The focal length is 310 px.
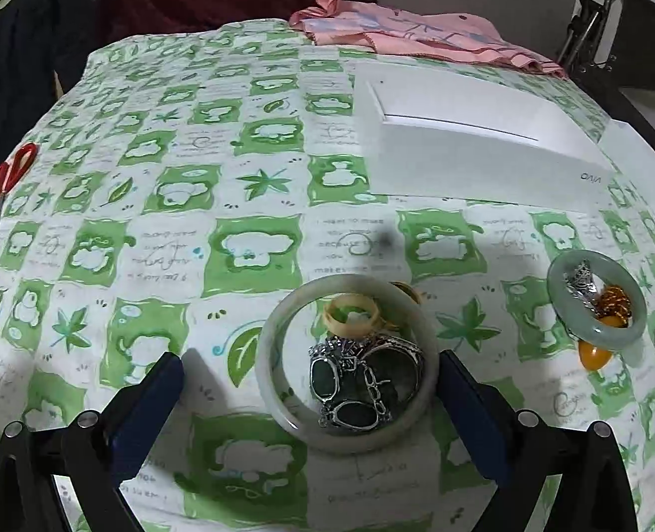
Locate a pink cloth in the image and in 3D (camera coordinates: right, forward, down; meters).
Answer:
(412,37), at (0.117, 0.310, -0.300)

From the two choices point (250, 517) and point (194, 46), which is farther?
point (194, 46)

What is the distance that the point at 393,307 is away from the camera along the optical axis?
12.5cm

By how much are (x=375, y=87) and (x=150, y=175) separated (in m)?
0.17

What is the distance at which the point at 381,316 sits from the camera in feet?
0.41

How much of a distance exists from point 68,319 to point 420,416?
168mm

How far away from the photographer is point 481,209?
0.17 m

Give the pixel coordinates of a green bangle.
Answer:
[596,300]

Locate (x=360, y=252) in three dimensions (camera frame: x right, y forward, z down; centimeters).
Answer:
(1.5, 14.3, -0.7)

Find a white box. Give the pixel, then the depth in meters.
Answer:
(472, 138), 0.130 meters

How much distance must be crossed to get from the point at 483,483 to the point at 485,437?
0.138 ft

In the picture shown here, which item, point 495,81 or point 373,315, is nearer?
point 373,315

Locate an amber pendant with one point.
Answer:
(594,355)

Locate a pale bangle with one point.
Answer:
[347, 360]

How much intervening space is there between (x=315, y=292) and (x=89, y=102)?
398 mm

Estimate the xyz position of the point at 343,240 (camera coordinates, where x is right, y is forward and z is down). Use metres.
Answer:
(0.008, 0.147, -0.012)

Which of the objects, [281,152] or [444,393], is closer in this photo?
[444,393]

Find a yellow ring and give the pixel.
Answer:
[352, 315]

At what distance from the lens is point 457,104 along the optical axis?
0.20 metres

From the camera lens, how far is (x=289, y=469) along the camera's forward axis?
0.09 metres

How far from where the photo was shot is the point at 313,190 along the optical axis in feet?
0.54

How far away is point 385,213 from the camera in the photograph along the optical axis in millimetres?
158

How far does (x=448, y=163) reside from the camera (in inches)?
5.65
